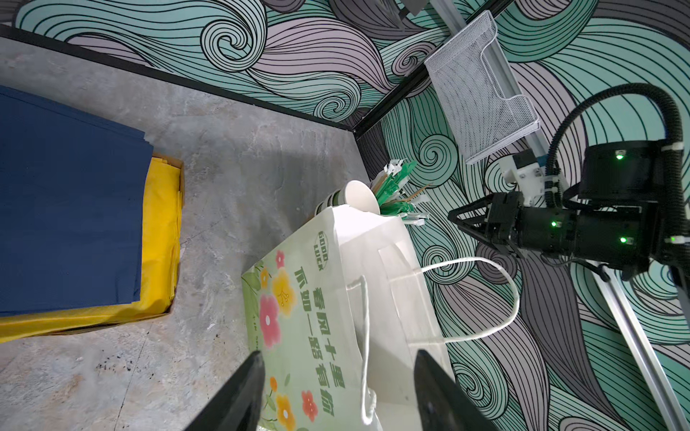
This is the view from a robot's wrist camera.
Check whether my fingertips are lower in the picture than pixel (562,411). No.
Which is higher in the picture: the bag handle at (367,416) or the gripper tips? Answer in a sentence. In the picture, the gripper tips appear higher than the bag handle at (367,416).
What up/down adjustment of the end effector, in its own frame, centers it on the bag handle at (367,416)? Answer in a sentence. Shift 12.7 centimetres down to line up.
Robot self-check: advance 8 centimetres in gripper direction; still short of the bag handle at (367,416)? no
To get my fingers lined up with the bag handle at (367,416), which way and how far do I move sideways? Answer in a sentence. I'd say 2.3 centimetres right.
